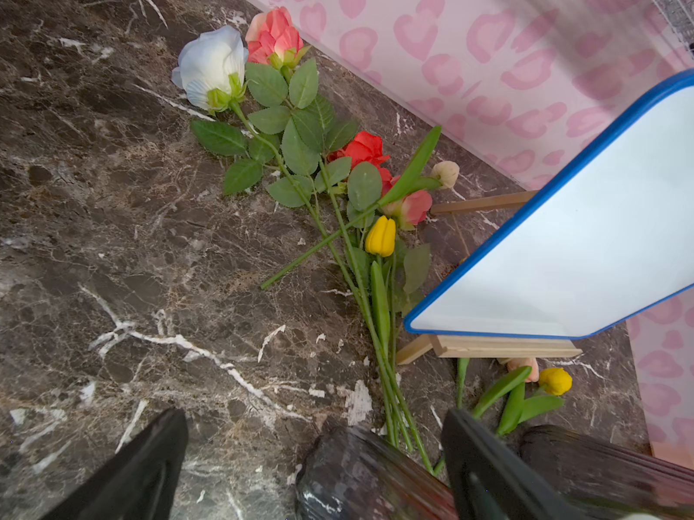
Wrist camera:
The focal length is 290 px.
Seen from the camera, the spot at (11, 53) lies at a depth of 22.4 cm.
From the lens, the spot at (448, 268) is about 45.0 cm away.
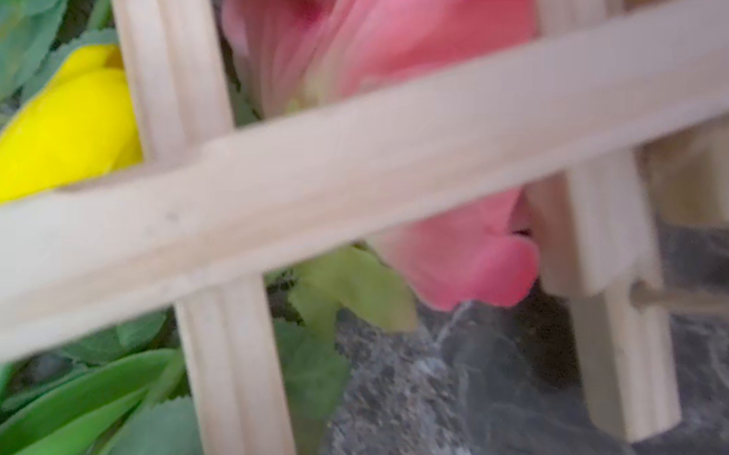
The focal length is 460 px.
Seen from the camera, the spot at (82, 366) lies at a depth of 9.7 cm.
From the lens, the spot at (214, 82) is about 7.1 cm away.
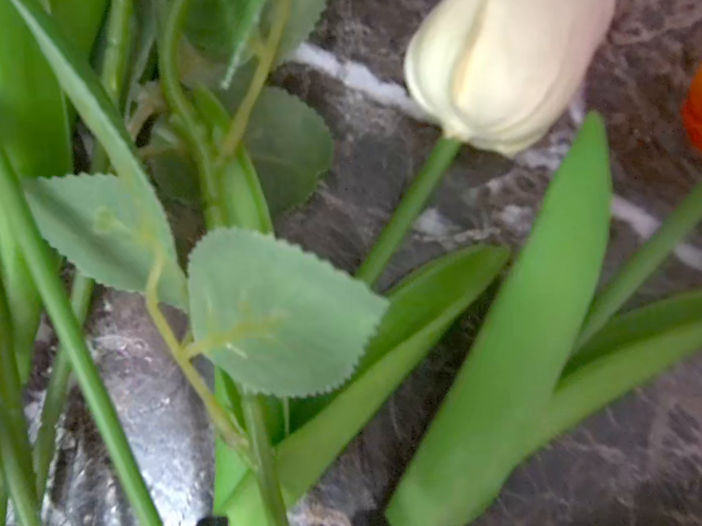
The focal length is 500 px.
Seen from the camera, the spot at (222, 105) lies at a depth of 11.0 cm.
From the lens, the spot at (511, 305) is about 11.3 cm away.
